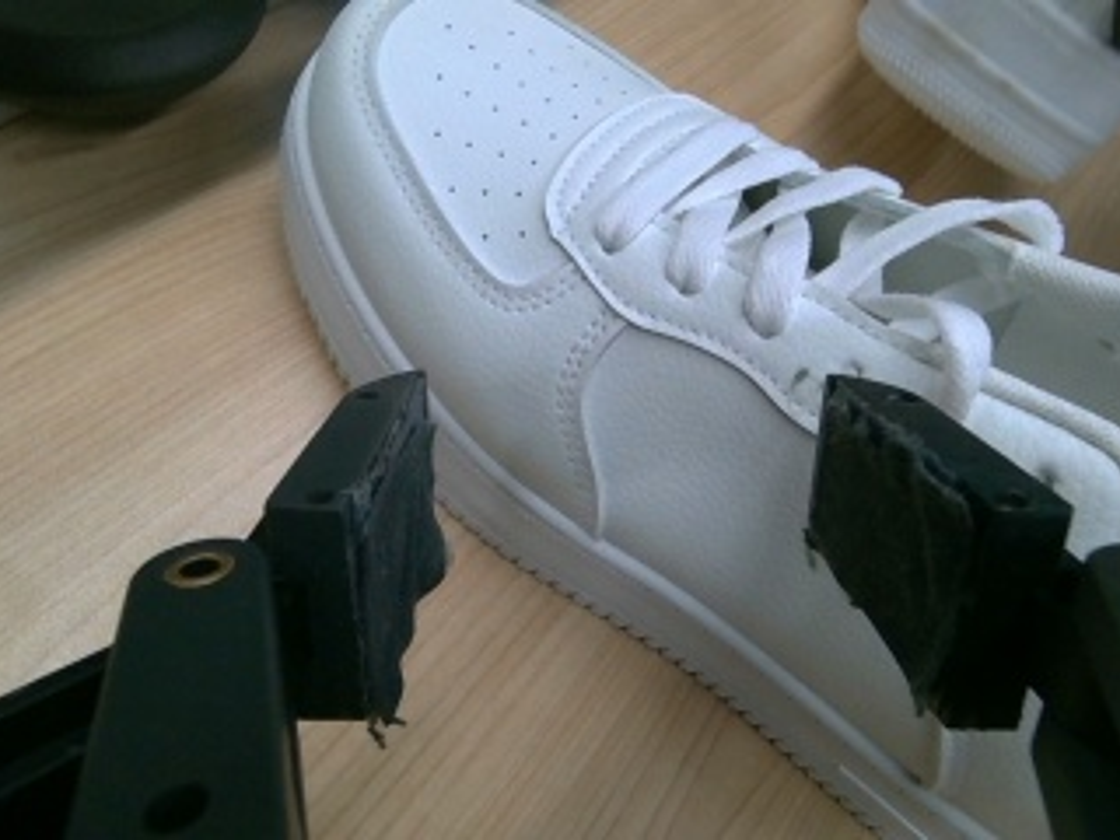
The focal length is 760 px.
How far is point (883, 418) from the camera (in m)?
0.087
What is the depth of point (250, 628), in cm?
6.2
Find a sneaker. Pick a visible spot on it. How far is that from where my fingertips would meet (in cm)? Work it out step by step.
Where the fingertips would meet: at (617, 433), depth ~ 11.2 cm
Sneaker: at (547, 253), depth ~ 14.6 cm
Ahead = object depth - fingertip depth = 14.6 - 11.2 = 3.4 cm
Right of the fingertips ~ -1.0 cm
Down from the fingertips ~ -3.4 cm
Total distance = sqrt(ahead**2 + right**2 + down**2) = sqrt(3.4**2 + (-1.0)**2 + (-3.4)**2) = 4.9 cm
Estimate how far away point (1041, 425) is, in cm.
10.3
